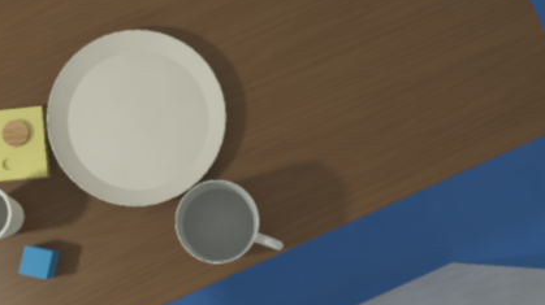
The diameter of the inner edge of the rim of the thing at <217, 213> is 0.09 m.
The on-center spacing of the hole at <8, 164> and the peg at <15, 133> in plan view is 0.04 m.
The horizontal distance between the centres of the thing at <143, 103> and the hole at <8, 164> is 0.17 m.
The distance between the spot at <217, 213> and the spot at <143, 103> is 0.17 m.
